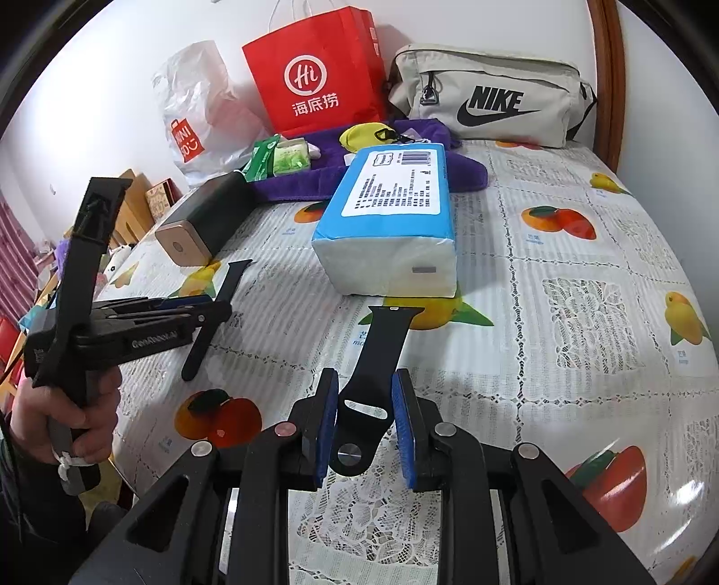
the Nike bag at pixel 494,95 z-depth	307 mm
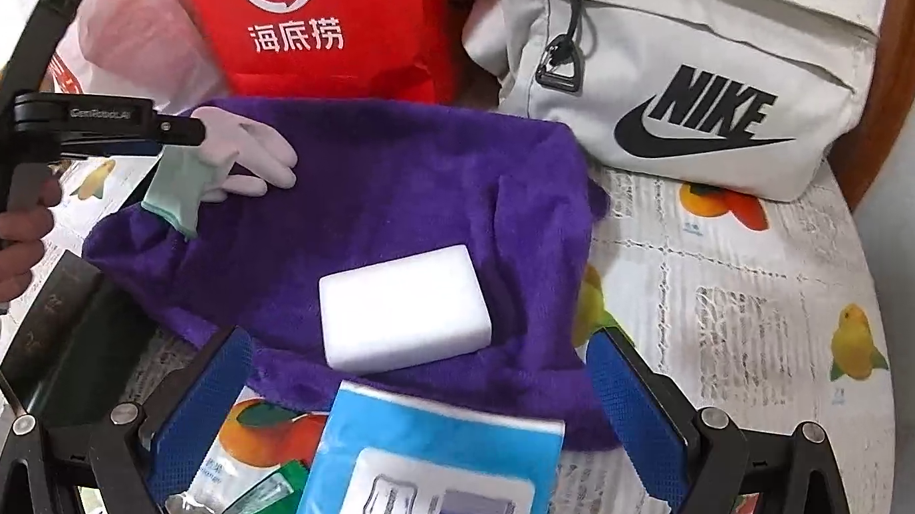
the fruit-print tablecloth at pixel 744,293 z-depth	204 mm
